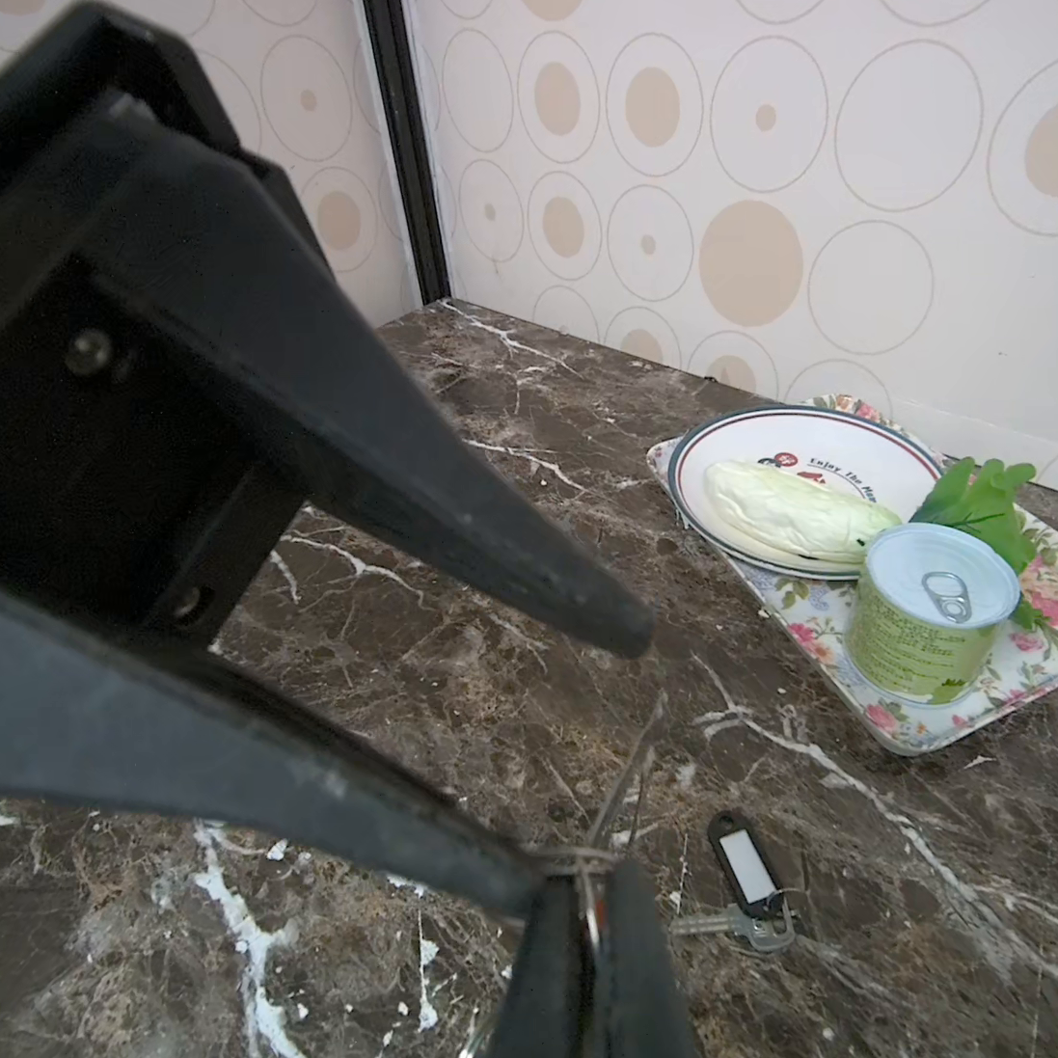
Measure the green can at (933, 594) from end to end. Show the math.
True size ≈ 9.3 cm
Edges: (885, 691), (964, 533)
Apparent size = √((964 - 885)² + (691 - 533)²) = 177 px
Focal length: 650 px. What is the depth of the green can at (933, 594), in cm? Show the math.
Depth = focal length × true size / apparent size = 650 × 9.3 / 177 = 34.2 cm
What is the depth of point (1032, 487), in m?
0.502
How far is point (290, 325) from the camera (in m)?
0.077
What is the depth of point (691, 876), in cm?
29.9
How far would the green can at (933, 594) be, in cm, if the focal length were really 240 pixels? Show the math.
Depth = focal length × true size / apparent size = 240 × 9.3 / 177 = 12.6 cm
